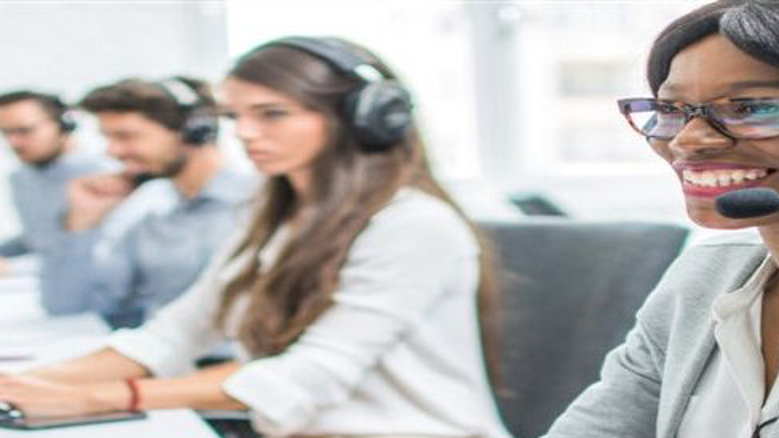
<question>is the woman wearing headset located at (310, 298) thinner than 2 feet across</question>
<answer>yes</answer>
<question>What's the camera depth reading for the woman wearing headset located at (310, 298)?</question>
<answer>I'd estimate 9.2 feet.</answer>
